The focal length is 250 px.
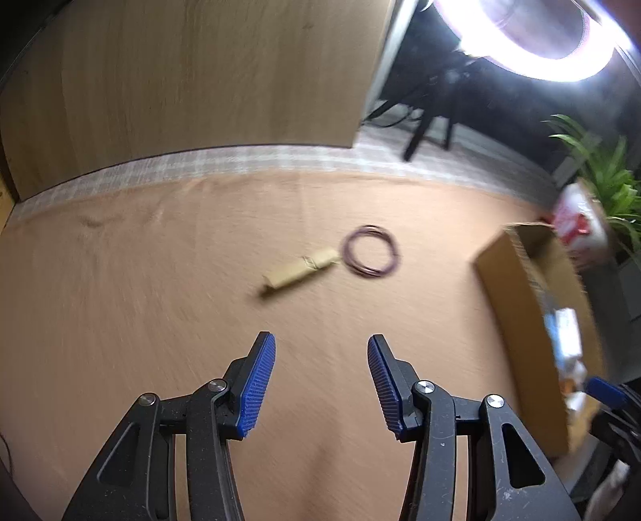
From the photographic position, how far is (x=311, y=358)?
0.164 m

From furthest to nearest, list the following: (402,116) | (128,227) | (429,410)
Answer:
(402,116) → (128,227) → (429,410)

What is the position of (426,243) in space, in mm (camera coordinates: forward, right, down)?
(237, 109, -31)

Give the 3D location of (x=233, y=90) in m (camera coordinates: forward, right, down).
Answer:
(0.200, -0.095, -0.198)

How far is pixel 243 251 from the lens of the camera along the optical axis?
0.191 m

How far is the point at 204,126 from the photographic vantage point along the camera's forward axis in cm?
22.4

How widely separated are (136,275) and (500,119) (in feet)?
2.441

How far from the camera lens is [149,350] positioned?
0.139 meters

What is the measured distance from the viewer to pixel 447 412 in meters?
0.061

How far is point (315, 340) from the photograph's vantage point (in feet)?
0.560

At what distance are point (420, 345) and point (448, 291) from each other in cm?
6.6

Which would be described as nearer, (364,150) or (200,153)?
(200,153)

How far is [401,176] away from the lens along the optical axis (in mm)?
287

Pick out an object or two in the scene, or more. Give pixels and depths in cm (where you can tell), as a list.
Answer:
- bright ring lamp (540, 35)
- wooden clothespin (299, 271): 18.2 cm
- potted plant (581, 224)
- wooden panel (192, 80): 17.4 cm
- cardboard box (516, 305): 18.1 cm

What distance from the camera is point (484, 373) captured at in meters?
0.182

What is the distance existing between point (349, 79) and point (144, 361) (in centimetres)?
33.6

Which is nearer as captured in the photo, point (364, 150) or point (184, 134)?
point (184, 134)

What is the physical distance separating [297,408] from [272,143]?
0.280 meters
